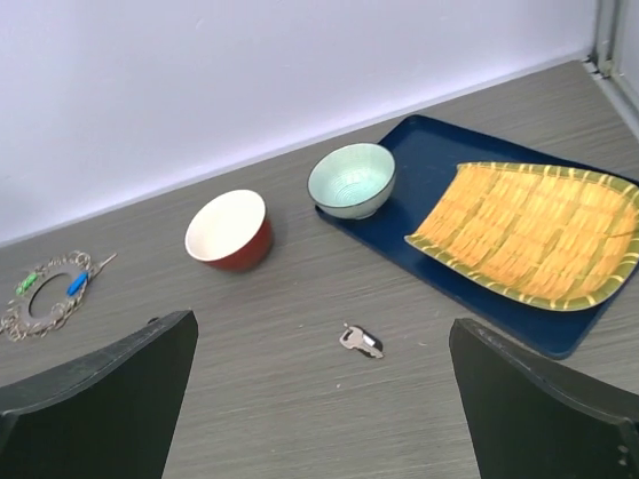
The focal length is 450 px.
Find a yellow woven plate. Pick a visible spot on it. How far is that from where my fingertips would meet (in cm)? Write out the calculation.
Where the fingertips would meet: at (319, 328), depth ≈ 14.9 cm
Yellow woven plate: at (551, 237), depth ≈ 45.8 cm
Forward = object depth - fingertip depth = 45.8 - 14.9 = 30.9 cm
Right of the fingertips ≈ 23.2 cm
Down from the fingertips ≈ -5.6 cm
Total distance = √(forward² + right² + down²) = √(30.9² + 23.2² + (-5.6)²) = 39.0 cm
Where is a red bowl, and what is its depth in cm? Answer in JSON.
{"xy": [228, 237], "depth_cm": 60.0}
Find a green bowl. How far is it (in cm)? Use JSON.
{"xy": [353, 180], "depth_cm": 58.0}
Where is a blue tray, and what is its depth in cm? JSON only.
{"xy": [426, 148], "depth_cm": 61.4}
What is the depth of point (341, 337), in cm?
48.7
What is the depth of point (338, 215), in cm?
54.6
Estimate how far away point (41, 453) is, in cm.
7.2
